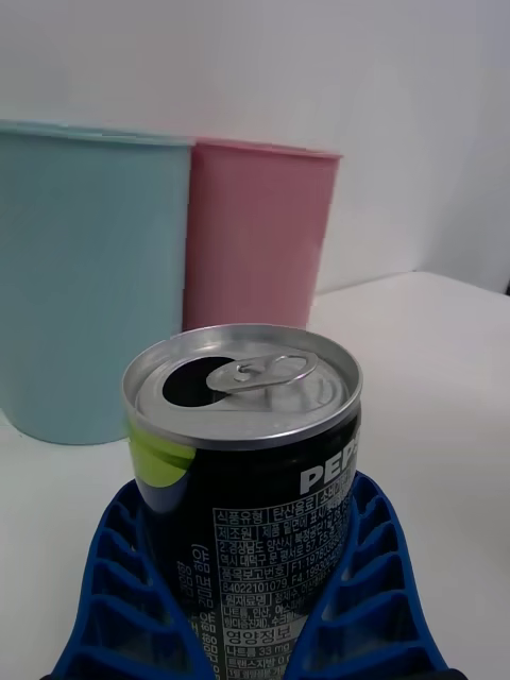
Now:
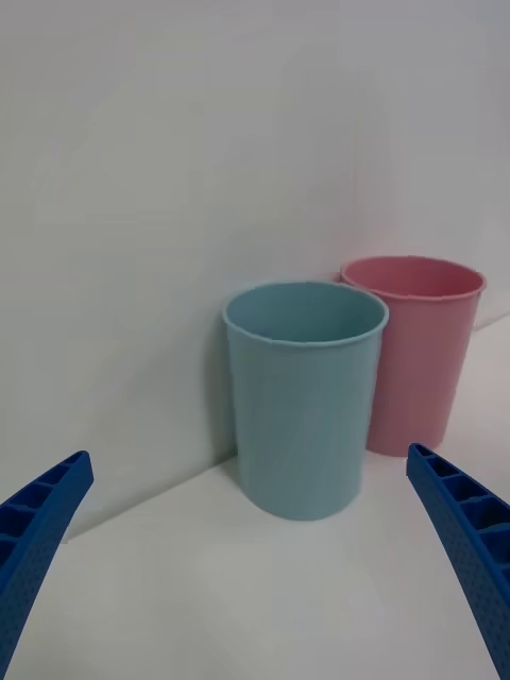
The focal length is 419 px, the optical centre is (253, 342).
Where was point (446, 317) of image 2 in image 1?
[286, 195]
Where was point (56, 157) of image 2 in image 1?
out of view
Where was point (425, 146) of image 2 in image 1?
[299, 22]
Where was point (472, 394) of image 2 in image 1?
[339, 341]
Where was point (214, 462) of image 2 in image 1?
out of view
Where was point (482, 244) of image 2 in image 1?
[370, 185]
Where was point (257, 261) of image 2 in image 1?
[39, 92]
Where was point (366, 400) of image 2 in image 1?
[156, 280]
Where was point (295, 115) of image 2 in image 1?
out of view
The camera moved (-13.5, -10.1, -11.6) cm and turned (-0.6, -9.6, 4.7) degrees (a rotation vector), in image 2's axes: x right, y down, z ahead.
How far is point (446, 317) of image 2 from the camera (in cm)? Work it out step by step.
Same point in image 1: (286, 195)
Lens distortion: small
Corrected for the turn = (286, 195) rotated by (0.6, 9.6, -4.7) degrees = (346, 181)
Parallax in y = 181 - 317 = -136 px
Pixels from centre = 181 - 342 = -161 px
Depth = (focal length * move down - pixels from centre * move ahead) / parallax = (419 * (-10.1) - (-161) * (-11.6)) / (-136) = (-4231.9 - 1867.6) / (-136) = -6099.5 / (-136) = 44.8 cm
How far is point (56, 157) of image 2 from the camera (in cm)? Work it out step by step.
Same point in image 1: out of view, so can't triangulate
Depth by eye ≈ 32.8 cm
